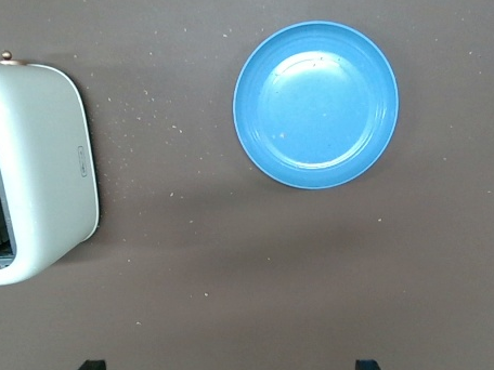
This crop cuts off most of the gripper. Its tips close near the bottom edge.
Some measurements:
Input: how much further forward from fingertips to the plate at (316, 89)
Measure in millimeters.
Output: 369 millimeters
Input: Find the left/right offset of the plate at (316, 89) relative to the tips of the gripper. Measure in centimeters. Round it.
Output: Right by 8 centimeters
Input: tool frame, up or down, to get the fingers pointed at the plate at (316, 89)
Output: Up
